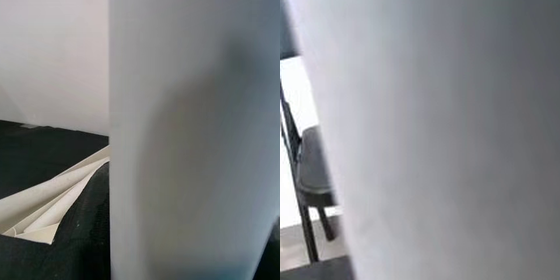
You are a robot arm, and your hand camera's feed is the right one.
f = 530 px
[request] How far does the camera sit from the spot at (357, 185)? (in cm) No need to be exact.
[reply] 6 cm.
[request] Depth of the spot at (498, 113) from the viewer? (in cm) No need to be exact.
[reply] 4 cm.
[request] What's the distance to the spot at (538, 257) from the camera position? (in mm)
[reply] 47 mm.
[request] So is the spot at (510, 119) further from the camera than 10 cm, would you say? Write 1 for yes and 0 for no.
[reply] 0
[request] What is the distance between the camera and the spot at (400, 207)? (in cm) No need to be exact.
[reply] 5 cm.
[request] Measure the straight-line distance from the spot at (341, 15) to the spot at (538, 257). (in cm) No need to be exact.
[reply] 3 cm.
